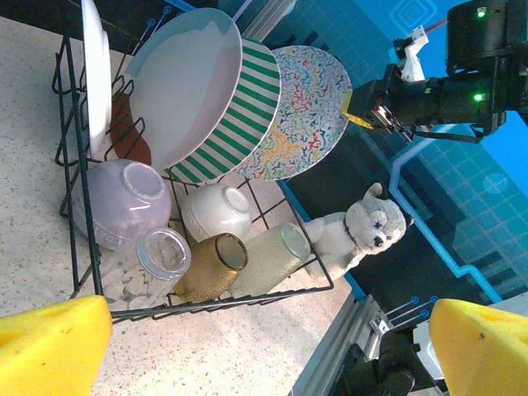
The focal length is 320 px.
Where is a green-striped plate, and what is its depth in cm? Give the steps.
Pixel: (246, 121)
Edges: (197, 182), (272, 55)
Size in pixels = √((272 - 197)² + (182 - 55)²) = 147 px
True size ≈ 21.7 cm
Distance from the camera = focal length · true size / size in pixels = 320 · 21.7 / 147 = 47.2 cm
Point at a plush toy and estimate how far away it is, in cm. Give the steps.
Pixel: (374, 223)
Edges: (348, 209), (375, 254)
Size in pixels = √((375 - 348)² + (254 - 209)²) = 52 px
True size ≈ 10.0 cm
Distance from the camera = focal length · true size / size in pixels = 320 · 10.0 / 52 = 61.5 cm
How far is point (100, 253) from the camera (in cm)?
35.6
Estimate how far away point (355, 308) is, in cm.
74.0
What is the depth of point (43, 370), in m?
0.07
